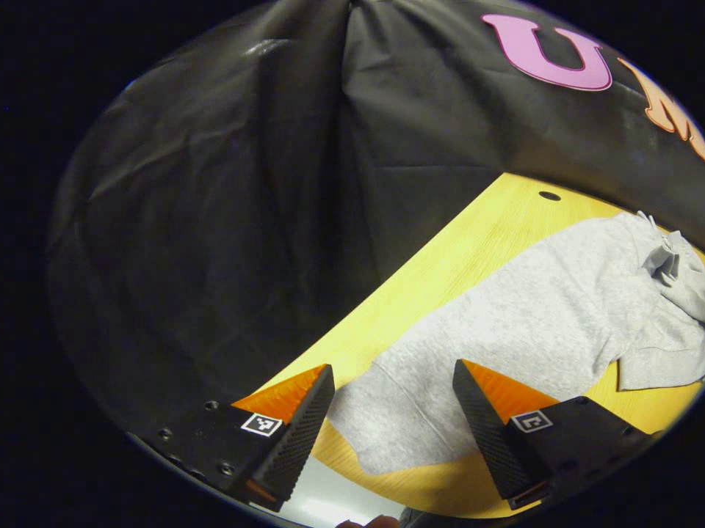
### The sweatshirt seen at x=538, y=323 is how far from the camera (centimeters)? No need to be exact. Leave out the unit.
16

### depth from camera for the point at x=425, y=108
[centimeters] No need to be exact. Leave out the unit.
44

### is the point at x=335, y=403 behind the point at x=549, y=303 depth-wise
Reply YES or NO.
NO

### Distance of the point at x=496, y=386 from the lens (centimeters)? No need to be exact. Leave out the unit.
9

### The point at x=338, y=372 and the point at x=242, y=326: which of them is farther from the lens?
point at x=242, y=326

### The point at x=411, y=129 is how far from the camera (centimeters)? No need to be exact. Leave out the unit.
50

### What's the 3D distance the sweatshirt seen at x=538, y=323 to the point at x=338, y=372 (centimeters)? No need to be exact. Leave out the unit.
18

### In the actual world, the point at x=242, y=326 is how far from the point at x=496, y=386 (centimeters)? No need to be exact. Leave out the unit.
46

